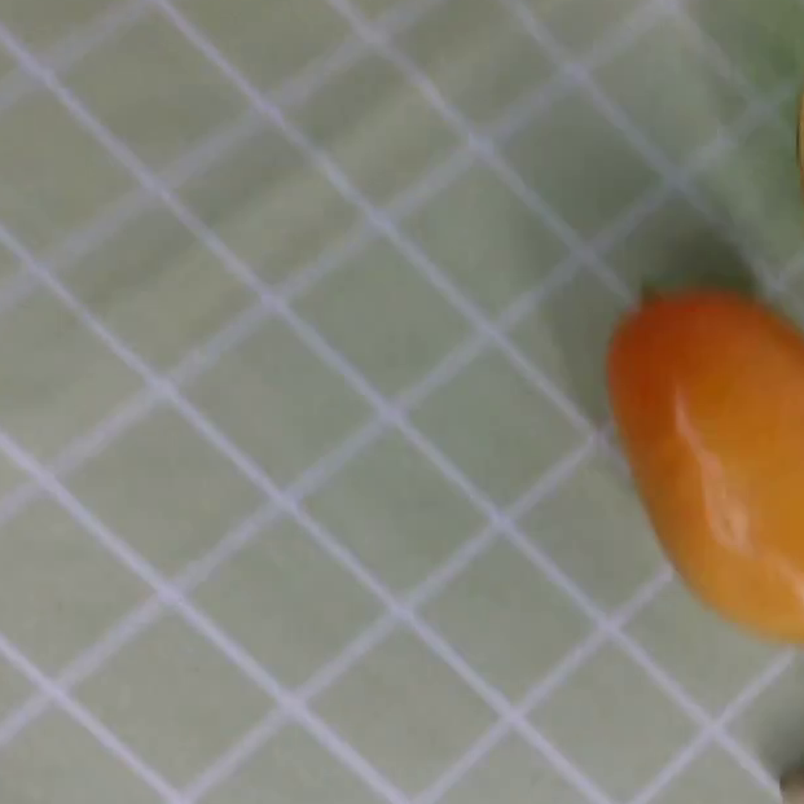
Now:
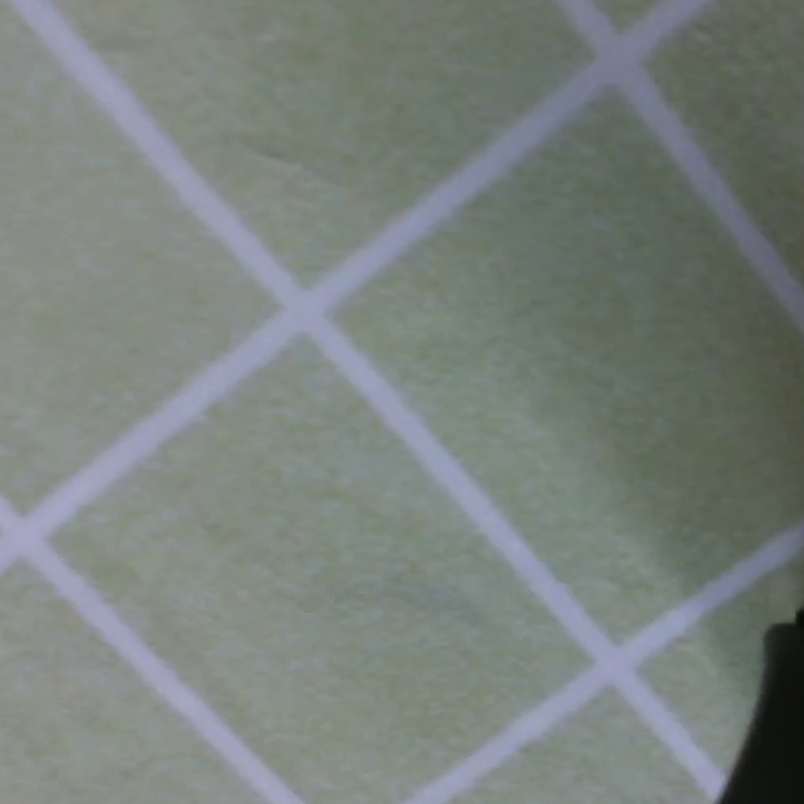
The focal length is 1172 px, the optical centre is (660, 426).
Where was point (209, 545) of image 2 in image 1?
[363, 499]
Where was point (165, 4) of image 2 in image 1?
[346, 312]
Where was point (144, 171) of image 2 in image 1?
[339, 366]
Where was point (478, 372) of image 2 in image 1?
[456, 423]
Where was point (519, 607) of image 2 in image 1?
[479, 510]
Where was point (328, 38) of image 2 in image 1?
[399, 317]
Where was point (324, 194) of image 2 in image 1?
[400, 367]
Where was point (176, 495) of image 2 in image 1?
[351, 480]
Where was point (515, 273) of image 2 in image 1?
[466, 387]
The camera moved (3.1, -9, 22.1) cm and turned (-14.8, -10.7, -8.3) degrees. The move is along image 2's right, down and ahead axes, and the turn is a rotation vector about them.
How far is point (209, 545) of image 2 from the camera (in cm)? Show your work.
Match in image 1: (363, 499)
Lens distortion: small
Corrected for the turn = (363, 499) rotated by (14.8, 10.7, 8.3) degrees = (599, 168)
Disparity in x = 599 - 209 = 390 px
Pixels from centre = 599 - 660 = -61 px
Depth = (focal length · move right - pixels from centre · move ahead) / disparity = (1172 · 3.1 - (-61) · 22.1) / 390 = (3633.2 - (-1348.1)) / 390 = 4981.3 / 390 = 12.8 cm
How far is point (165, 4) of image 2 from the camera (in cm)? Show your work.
Match in image 1: (346, 312)
Lens distortion: small
Corrected for the turn = (346, 312) rotated by (14.8, 10.7, 8.3) degrees = (602, -31)
Disparity in x = 602 - 165 = 437 px
Pixels from centre = 602 - 660 = -58 px
Depth = (focal length · move right - pixels from centre · move ahead) / disparity = (1172 · 3.1 - (-58) · 22.1) / 437 = (3633.2 - (-1281.8)) / 437 = 4915 / 437 = 11.2 cm
